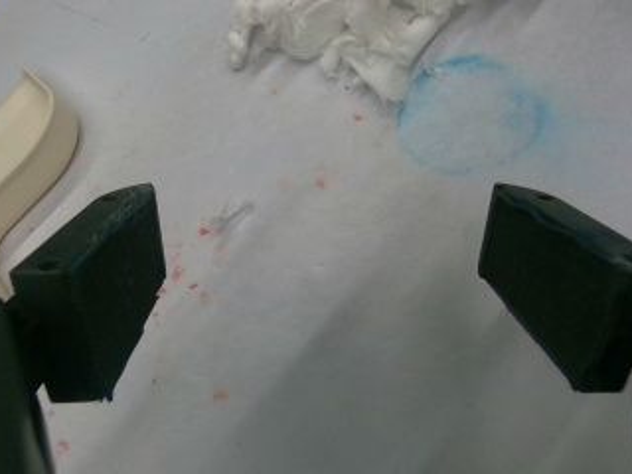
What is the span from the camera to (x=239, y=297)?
5.48 inches

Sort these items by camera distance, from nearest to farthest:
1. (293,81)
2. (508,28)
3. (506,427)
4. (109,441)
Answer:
(506,427)
(109,441)
(508,28)
(293,81)

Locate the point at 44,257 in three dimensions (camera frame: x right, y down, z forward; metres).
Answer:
(-0.046, 0.003, 0.070)

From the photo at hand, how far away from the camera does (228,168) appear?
166 millimetres

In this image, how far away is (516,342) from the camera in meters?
0.108

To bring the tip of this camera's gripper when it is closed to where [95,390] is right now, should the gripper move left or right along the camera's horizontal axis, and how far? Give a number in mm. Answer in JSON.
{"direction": "left", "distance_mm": 40}

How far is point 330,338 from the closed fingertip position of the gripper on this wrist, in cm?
3.8

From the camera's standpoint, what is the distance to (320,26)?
0.587 ft

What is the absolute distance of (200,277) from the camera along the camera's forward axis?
0.148 m

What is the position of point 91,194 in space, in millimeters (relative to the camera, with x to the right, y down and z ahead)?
(-99, -19, 186)

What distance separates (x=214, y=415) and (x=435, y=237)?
0.083 metres

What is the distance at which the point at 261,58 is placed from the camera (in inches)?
7.45

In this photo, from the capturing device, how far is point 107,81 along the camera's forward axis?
0.733ft

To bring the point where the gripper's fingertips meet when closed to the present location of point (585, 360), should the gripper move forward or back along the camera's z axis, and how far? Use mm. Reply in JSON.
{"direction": "back", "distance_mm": 36}

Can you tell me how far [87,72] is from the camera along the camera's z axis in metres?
0.234

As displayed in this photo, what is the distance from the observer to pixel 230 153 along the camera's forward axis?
170 millimetres

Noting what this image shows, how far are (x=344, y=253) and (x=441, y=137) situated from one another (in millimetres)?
50

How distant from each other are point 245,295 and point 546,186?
0.313 feet

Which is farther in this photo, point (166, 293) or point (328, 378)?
point (166, 293)

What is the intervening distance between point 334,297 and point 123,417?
78 mm

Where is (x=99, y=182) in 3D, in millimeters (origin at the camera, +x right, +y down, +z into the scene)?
(-97, -24, 188)

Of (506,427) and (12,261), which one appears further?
(12,261)

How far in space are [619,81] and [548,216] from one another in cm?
8.2

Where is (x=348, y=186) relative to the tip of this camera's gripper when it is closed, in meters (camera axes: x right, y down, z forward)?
(0.010, -0.012, 0.037)

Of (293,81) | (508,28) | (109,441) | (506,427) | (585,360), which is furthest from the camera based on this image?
(293,81)

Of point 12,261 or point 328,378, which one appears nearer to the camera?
point 328,378

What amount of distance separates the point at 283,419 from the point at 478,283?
6.5cm
